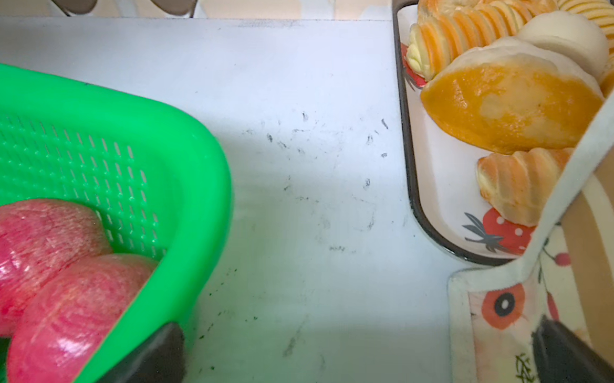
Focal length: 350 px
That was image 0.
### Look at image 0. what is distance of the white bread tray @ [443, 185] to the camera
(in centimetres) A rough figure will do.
24 centimetres

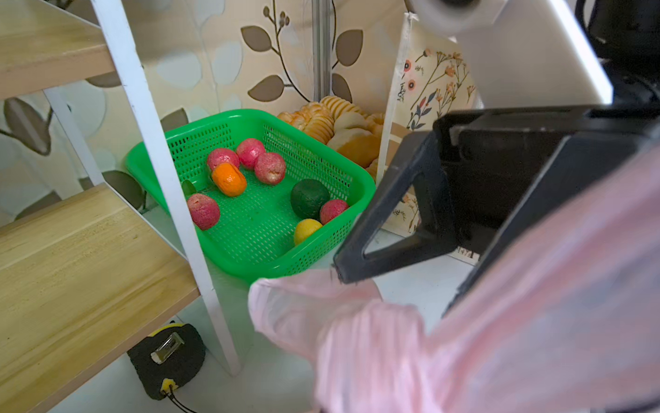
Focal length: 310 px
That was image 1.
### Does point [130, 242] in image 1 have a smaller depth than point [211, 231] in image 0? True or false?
false

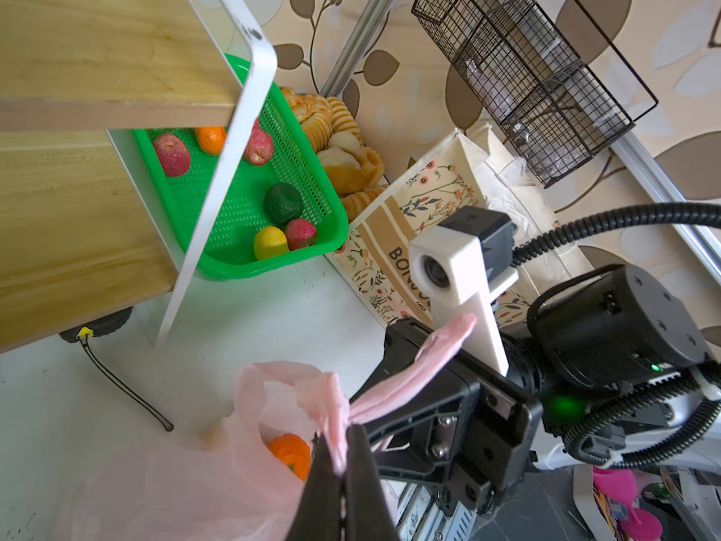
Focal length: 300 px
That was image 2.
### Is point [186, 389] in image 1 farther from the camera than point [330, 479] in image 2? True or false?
true

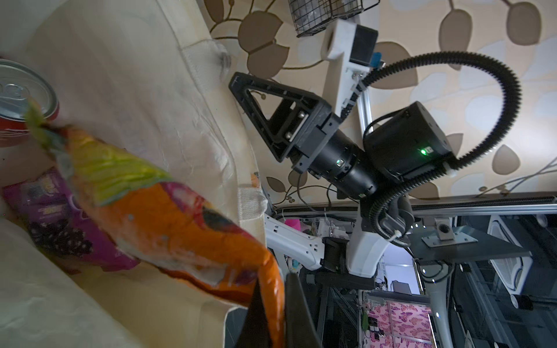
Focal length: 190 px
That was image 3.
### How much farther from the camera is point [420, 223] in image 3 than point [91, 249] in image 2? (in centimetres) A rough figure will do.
40 centimetres

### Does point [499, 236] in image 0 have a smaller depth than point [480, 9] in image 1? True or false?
false

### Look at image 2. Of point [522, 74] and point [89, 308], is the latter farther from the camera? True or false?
false

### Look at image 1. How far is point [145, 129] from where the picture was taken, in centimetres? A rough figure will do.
19 centimetres

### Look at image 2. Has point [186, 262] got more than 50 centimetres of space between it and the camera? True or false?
false

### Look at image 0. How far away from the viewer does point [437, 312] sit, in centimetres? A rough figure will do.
19 centimetres

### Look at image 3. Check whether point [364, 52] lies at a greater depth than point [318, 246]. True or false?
false

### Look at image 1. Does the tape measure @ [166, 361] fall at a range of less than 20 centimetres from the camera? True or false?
false

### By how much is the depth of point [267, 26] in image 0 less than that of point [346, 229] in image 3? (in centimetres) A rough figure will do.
34 centimetres

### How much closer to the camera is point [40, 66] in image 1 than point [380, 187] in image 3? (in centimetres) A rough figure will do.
9 centimetres

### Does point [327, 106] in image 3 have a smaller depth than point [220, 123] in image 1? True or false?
true

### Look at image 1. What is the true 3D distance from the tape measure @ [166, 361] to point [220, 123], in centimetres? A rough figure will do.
43 centimetres

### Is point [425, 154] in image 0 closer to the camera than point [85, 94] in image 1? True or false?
true

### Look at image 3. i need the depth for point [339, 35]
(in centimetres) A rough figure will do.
18 centimetres

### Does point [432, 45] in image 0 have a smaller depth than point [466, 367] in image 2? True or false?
false

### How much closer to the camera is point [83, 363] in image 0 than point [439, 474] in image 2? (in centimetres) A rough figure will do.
3 centimetres

